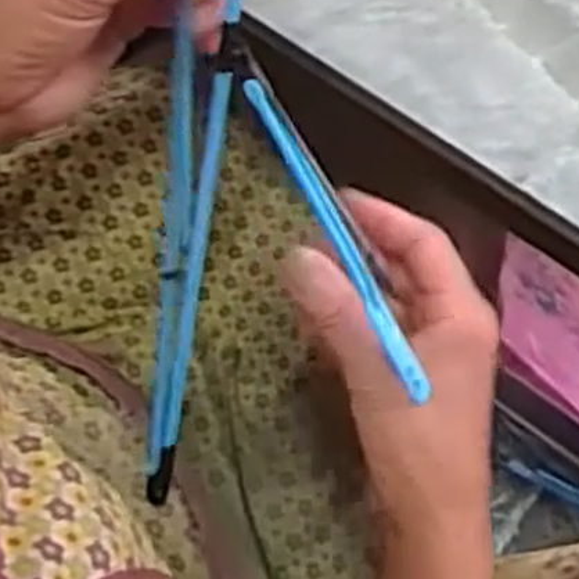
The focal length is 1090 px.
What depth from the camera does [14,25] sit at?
396 millimetres

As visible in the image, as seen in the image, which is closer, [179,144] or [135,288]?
[179,144]

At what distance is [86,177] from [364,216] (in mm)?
241

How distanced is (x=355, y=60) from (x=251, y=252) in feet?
0.752

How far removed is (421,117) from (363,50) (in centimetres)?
4.3

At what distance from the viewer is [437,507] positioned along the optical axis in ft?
1.393

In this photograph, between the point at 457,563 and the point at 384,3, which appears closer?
the point at 457,563

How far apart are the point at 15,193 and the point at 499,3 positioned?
310 mm

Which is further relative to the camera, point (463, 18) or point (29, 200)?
point (29, 200)

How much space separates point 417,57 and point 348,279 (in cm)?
12.1

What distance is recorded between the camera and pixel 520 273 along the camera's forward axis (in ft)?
4.136

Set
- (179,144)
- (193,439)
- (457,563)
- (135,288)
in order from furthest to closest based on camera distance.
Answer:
(135,288) > (193,439) > (179,144) > (457,563)

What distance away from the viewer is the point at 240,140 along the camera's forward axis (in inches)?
27.07

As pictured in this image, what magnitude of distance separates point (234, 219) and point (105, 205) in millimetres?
83

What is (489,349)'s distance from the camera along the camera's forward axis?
0.443 metres

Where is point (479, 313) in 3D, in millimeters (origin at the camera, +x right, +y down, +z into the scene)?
(80, 10, 451)

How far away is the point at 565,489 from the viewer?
121.6 cm

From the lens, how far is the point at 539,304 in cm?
125.9

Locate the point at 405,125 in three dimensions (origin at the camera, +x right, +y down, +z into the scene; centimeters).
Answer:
(5.3, -7.5, 49.2)

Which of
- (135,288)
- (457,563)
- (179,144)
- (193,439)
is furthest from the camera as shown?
(135,288)

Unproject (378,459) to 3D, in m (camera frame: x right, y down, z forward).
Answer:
(0.036, 0.068, 0.437)

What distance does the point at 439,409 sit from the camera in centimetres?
43.3

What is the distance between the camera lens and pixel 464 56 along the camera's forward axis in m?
0.490
